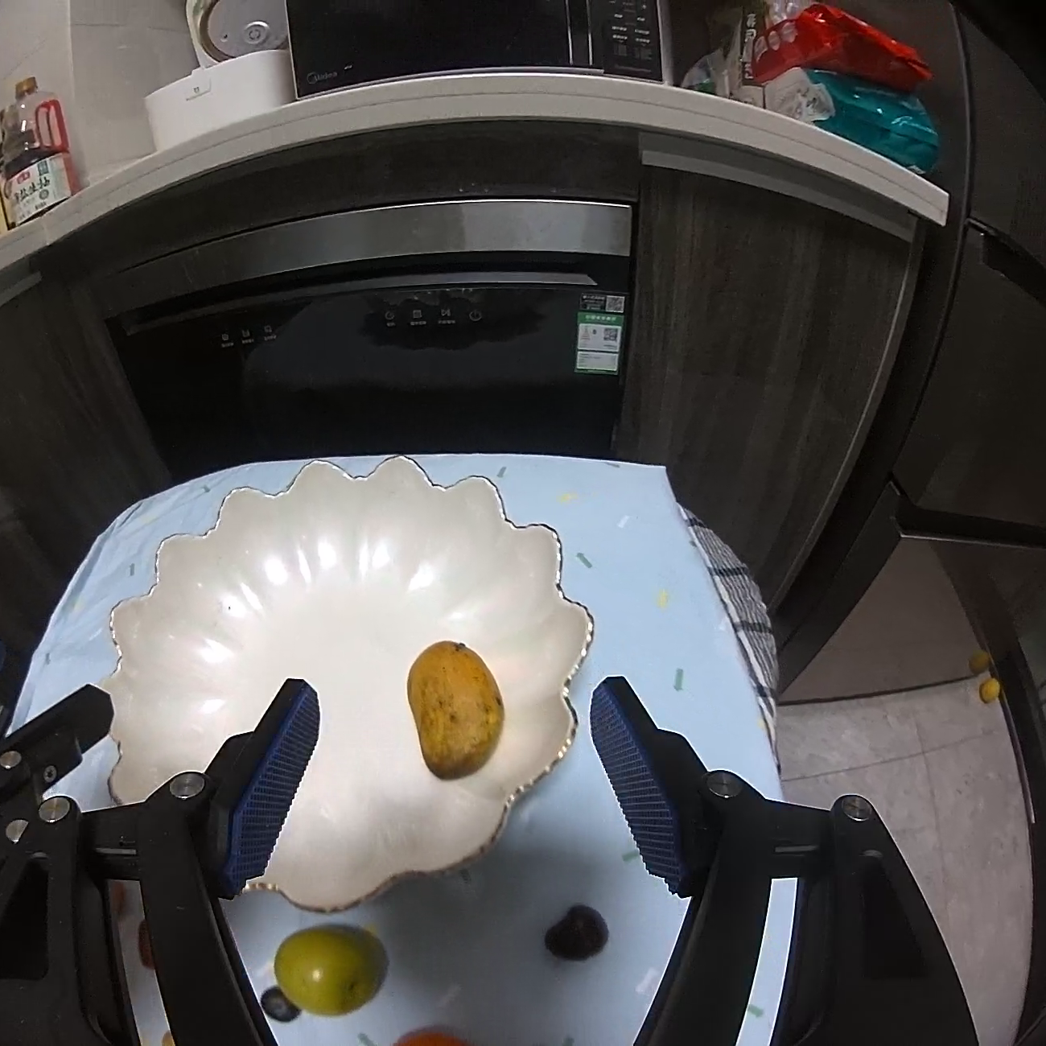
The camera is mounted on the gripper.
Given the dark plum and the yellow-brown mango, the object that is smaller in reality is the dark plum.
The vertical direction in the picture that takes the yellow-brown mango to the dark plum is down.
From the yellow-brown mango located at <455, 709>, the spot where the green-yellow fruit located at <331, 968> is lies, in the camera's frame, 5.3 cm left, 9.9 cm down and 8.8 cm back.
